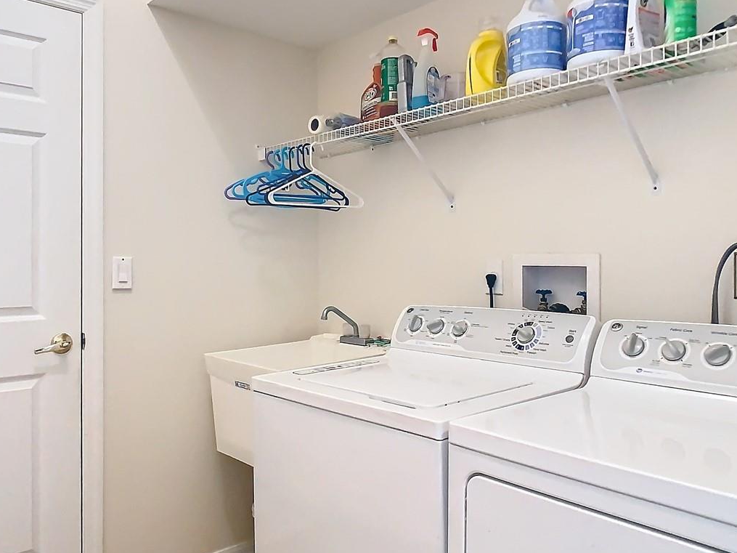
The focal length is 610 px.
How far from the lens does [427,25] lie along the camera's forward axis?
6.99 ft

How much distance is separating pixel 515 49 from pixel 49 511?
1.96 meters

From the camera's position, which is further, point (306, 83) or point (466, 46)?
point (306, 83)

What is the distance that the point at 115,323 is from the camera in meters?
2.05

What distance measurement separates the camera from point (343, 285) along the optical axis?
8.19 feet

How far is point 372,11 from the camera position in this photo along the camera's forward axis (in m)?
2.22

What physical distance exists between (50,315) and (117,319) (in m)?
0.21

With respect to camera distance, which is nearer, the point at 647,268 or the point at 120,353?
the point at 647,268

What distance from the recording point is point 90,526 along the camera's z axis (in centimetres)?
201

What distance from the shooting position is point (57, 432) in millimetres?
1954

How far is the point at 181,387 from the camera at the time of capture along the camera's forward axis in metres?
2.22

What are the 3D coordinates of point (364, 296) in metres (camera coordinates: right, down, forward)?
(-0.02, 0.08, 2.39)

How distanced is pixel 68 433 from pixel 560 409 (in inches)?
62.4

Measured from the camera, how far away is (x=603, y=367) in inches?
55.6

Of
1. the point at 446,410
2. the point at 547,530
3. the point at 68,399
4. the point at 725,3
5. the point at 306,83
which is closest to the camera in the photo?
the point at 547,530

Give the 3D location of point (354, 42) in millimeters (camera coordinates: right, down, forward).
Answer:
(-57, -944, 2440)

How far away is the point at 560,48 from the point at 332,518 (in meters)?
1.21

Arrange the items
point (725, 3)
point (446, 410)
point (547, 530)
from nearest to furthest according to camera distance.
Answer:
1. point (547, 530)
2. point (446, 410)
3. point (725, 3)

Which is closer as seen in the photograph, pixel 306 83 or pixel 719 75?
pixel 719 75

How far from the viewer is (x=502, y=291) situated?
1.89 metres

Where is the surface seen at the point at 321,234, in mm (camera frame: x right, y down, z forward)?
(-204, -182, 2606)

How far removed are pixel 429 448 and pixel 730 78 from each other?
1.11m

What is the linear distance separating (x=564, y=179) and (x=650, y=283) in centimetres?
38
